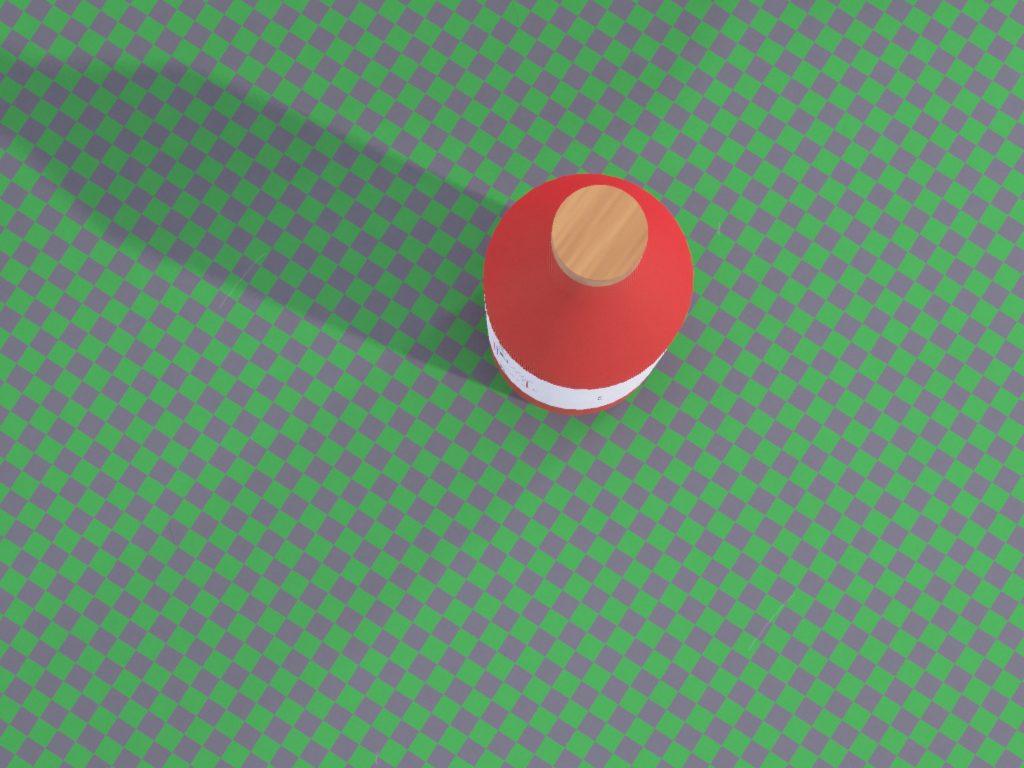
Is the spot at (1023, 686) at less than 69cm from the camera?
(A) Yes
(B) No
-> B
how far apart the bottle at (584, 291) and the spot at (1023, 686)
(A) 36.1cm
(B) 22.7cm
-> A
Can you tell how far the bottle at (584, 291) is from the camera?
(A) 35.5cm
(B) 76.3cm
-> B
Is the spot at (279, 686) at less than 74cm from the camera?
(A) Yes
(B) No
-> B
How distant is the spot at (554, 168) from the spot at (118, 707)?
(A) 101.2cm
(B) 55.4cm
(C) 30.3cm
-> C
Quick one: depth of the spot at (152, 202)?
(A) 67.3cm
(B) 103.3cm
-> B
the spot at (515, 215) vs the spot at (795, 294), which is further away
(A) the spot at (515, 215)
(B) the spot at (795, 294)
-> B
